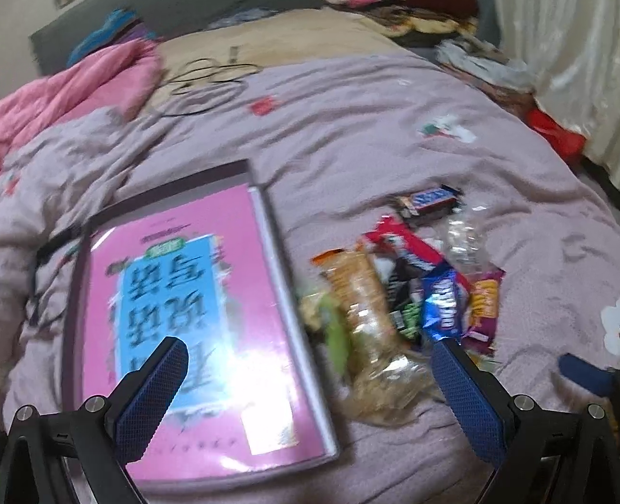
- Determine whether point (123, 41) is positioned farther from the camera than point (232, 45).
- Yes.
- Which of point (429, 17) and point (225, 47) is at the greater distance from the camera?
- The more distant is point (429, 17).
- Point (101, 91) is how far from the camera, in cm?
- Point (101, 91) sits about 58.6 cm away.
